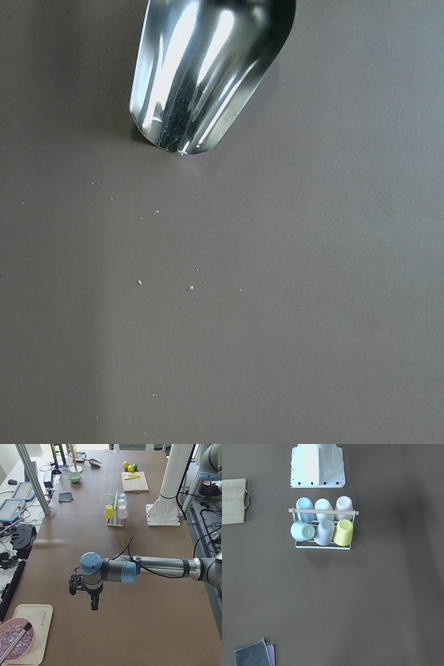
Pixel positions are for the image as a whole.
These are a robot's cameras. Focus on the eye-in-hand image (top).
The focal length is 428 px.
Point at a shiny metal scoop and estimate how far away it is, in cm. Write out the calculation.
Location: (209, 66)
Edges: (136, 60), (260, 81)
Size in the image = sqrt((260 - 136)**2 + (81 - 60)**2) = 126 px
Real size ~ 8.9 cm
Depth = focal length * real size / size in the image = 428 * 8.9 / 126 = 30.2 cm
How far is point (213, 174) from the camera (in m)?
0.326
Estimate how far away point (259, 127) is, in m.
0.327
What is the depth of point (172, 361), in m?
0.330
